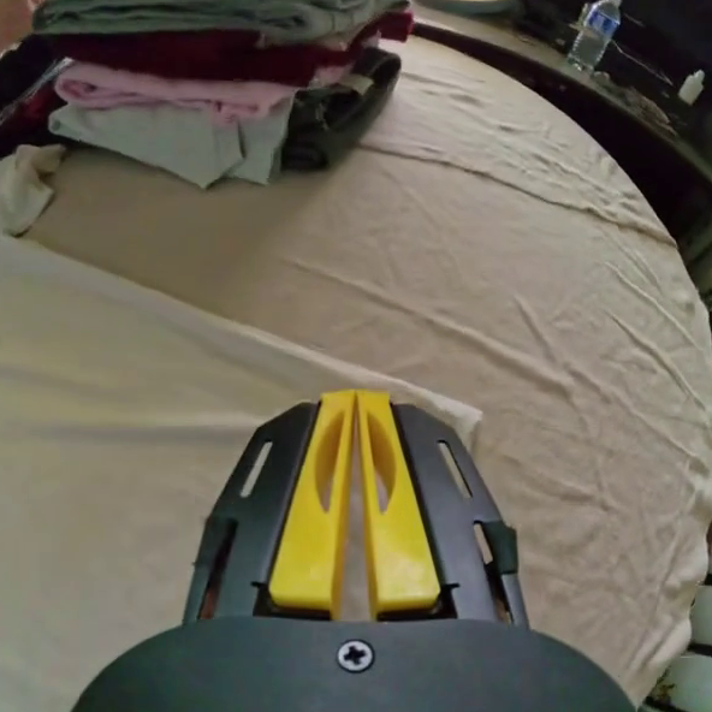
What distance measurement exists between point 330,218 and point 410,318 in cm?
12.0

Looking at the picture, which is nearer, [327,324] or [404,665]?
[404,665]

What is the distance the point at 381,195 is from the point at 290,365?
19.6 cm

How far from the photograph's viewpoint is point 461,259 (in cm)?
28.9

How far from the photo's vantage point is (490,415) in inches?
9.11

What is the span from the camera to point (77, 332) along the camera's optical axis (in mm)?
223

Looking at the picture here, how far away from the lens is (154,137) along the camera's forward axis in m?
0.283

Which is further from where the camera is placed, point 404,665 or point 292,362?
point 292,362

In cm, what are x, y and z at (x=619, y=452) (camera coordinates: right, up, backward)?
(22.9, -7.6, -23.1)

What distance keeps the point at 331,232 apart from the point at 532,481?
256 millimetres

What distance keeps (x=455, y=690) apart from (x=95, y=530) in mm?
244

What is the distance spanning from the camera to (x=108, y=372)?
0.213 metres

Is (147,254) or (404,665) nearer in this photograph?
(404,665)

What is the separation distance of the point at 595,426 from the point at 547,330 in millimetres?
92

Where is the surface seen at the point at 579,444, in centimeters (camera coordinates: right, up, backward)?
(18.0, -6.6, -23.0)

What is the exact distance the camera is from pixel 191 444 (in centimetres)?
20.0

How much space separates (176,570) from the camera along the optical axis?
16.6 centimetres

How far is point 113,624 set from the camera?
0.465 ft

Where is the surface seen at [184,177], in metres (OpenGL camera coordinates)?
(-0.172, 0.187, -0.296)

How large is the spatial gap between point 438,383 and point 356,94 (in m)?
0.333

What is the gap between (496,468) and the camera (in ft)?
0.708
